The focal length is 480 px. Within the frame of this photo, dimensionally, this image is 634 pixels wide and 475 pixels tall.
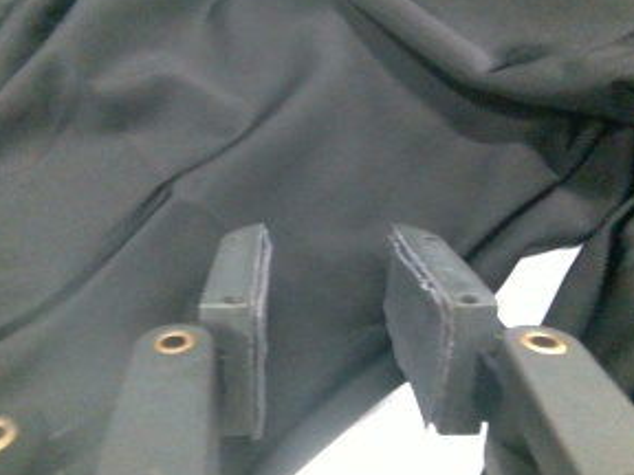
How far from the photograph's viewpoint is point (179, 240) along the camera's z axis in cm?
13.3

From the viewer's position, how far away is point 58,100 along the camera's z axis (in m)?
0.164

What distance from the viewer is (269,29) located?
176mm

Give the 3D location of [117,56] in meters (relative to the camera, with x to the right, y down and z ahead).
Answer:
(-0.073, -0.067, 0.171)

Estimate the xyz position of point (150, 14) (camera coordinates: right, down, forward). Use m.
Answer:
(-0.062, -0.084, 0.174)

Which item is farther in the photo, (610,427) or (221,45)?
(221,45)

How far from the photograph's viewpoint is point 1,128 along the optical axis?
15.8 centimetres

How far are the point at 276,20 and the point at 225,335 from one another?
0.142 m

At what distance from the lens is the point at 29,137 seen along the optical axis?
159mm

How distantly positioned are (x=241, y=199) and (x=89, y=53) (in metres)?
0.087

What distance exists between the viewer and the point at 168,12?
0.175 metres

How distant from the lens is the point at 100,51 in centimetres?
17.0

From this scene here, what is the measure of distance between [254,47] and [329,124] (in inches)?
1.70

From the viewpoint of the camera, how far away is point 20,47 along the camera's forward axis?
0.172 metres

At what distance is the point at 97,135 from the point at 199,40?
0.169ft

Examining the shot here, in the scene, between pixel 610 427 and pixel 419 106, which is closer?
pixel 610 427

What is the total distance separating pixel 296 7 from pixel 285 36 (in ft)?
0.037

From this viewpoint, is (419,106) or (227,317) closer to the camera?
(227,317)

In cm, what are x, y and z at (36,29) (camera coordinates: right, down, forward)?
(-10.7, -7.9, 17.4)

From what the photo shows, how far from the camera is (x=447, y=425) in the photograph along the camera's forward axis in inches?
3.12

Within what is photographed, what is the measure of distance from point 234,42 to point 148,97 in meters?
0.038
